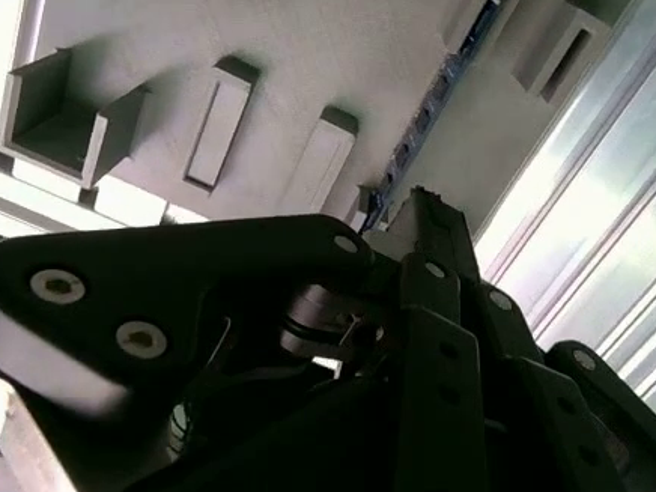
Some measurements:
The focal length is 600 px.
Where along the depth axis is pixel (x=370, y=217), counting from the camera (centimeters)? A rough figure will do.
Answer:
Approx. 26cm
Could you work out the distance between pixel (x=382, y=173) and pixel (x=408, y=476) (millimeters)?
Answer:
Approx. 213mm
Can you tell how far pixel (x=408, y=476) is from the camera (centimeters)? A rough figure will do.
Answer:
Approx. 7cm
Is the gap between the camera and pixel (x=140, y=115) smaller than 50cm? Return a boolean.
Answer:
True
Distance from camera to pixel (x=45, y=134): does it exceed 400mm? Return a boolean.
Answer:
False
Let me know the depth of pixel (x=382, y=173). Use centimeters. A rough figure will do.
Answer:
Approx. 27cm
